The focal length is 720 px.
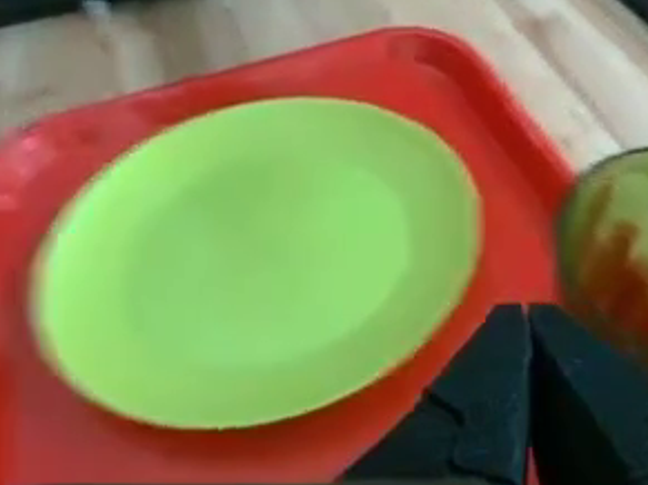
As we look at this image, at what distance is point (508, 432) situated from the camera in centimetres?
6.5

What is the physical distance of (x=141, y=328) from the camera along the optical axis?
419 millimetres

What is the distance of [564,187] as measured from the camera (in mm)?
422

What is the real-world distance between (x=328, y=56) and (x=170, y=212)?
6.81 inches

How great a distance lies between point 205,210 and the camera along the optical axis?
0.476m

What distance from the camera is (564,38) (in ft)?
1.818

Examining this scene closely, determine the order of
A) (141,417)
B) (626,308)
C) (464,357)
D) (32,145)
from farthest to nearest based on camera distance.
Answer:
(32,145) → (141,417) → (626,308) → (464,357)

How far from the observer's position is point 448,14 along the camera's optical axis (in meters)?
0.601

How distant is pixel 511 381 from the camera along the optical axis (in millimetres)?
76

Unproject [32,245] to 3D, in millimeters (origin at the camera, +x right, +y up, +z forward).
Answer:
(-175, -1, 486)

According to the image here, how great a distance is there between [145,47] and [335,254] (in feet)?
0.997

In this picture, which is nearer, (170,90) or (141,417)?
(141,417)

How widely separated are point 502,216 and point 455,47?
0.164m

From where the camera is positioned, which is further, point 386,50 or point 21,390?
point 386,50

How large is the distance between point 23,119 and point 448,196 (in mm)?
341

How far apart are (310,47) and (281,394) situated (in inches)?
11.47

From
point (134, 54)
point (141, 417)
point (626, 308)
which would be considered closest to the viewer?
point (626, 308)

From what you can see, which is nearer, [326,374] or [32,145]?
[326,374]

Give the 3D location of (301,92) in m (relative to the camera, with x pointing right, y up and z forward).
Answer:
(-0.014, 0.112, 0.545)

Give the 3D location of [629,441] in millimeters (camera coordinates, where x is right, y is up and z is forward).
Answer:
(27, -18, 62)

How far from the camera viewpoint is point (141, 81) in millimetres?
599

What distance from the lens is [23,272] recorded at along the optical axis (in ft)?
1.549

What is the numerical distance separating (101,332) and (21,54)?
339 mm
